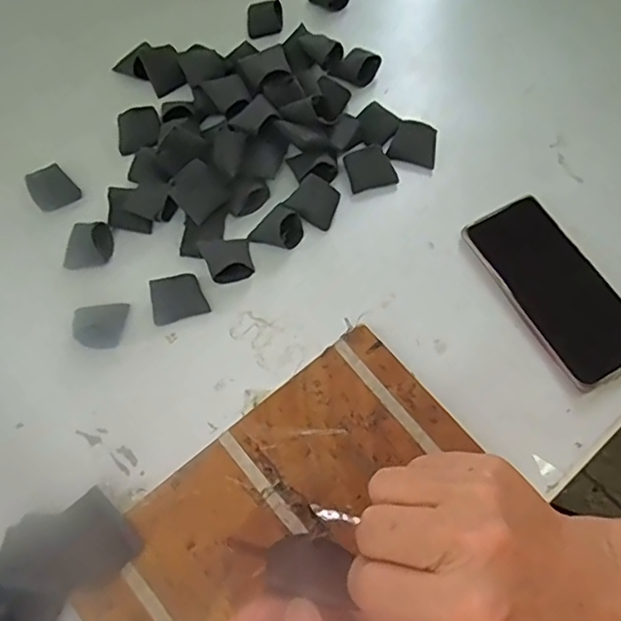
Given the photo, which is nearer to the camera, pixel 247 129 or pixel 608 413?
pixel 608 413

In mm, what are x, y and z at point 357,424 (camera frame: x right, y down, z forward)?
(34, 82, 422)

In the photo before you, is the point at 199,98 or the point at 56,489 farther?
the point at 199,98

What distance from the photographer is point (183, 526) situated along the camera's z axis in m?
0.393

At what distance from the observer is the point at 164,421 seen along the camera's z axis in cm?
43.7

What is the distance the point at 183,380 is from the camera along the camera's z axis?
0.451 metres

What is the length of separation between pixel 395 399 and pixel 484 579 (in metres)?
0.236

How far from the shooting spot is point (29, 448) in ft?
1.385

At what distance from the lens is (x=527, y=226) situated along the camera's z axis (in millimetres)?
490

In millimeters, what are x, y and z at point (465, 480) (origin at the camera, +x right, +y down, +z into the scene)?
(59, 65, 224)

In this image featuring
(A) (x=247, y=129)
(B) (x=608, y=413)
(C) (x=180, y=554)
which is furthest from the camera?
(A) (x=247, y=129)

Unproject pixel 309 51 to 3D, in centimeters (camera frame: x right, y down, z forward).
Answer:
(-0.1, -24.1, 54.3)

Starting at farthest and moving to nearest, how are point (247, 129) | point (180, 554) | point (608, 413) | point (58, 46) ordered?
point (58, 46) → point (247, 129) → point (608, 413) → point (180, 554)

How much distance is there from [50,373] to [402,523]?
33.1 cm

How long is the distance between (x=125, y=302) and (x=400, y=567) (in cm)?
32.8

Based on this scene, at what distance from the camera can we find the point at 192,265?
47.8 centimetres

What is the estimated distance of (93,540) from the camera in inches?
15.18

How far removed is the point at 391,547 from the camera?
0.215 m

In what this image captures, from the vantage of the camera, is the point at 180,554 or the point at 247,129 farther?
the point at 247,129

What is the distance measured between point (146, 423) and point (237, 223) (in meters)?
0.179

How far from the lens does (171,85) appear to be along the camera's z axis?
54.2 cm

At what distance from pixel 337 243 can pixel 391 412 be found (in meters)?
0.151

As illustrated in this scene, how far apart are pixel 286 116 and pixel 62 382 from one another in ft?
0.936
